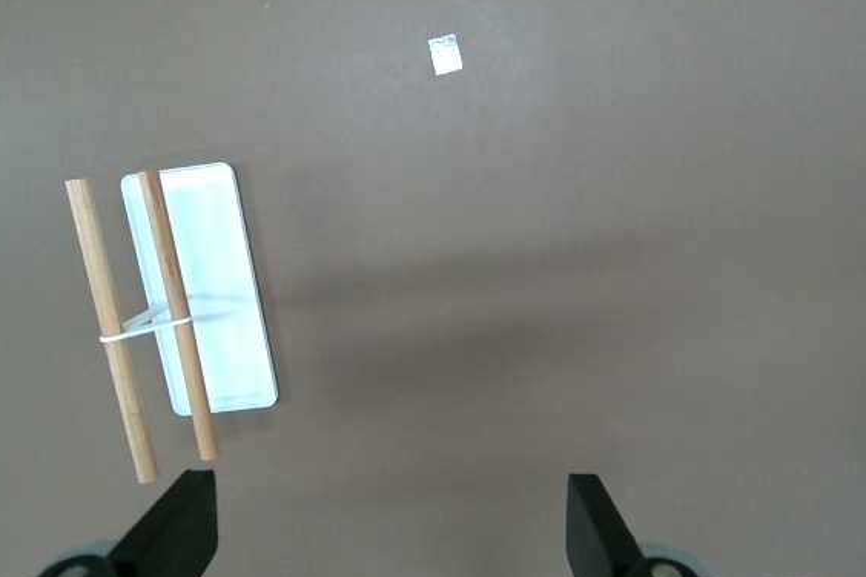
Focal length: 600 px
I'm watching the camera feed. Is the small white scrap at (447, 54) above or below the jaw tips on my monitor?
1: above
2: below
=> 1: above
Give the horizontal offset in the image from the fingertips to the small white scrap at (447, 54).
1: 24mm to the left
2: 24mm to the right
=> 2: 24mm to the right
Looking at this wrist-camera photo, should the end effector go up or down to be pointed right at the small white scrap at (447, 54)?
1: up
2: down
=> 1: up
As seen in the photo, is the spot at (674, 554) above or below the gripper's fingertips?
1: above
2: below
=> 2: below
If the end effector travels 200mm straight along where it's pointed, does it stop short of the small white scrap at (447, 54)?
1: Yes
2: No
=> 1: Yes
